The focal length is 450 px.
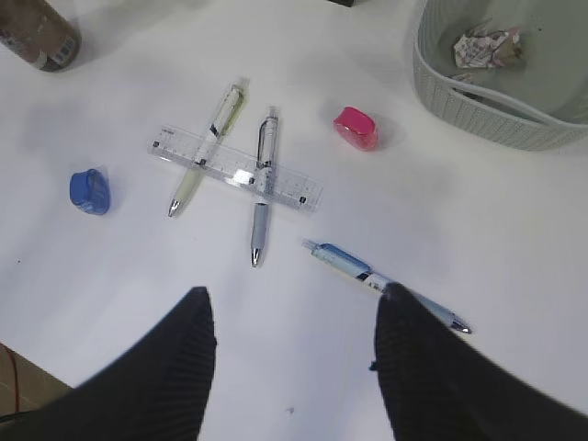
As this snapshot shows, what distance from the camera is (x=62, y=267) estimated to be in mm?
421

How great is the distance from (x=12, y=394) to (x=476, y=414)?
1.519 metres

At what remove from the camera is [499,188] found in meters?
0.377

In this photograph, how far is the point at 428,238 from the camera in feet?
1.235

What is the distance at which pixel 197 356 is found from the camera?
3.97 inches

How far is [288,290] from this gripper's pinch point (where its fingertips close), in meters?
0.267

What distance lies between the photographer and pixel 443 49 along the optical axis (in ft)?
1.341

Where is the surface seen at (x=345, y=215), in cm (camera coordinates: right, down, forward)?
(4.3, 1.0, 39.2)

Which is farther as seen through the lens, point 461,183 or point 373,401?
point 461,183

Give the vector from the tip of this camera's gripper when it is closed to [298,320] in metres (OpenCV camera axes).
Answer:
(0.003, 0.072, 0.256)

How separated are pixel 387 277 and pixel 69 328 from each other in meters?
0.285

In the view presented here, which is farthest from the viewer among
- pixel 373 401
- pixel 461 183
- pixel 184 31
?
pixel 184 31

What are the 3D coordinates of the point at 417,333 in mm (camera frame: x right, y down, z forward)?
(24, 26, 90)

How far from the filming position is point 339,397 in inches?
14.10

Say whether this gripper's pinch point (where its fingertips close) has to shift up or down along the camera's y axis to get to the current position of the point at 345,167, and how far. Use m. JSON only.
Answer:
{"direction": "up", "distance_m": 0.057}

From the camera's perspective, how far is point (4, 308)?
42.1cm

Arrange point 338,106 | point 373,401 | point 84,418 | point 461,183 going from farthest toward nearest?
1. point 338,106
2. point 461,183
3. point 373,401
4. point 84,418

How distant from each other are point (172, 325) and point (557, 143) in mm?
330

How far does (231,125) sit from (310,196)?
104mm

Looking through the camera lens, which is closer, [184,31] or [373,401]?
[373,401]

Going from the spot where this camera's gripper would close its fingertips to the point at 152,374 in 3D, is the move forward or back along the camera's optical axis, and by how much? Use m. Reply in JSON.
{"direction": "back", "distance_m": 0.044}

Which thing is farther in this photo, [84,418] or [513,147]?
[513,147]

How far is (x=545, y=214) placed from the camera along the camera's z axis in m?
0.367

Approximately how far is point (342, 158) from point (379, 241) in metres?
0.082

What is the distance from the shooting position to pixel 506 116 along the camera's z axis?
0.313 metres

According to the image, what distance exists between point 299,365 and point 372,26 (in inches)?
12.39

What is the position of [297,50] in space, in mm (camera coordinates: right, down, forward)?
(1, -148, 437)
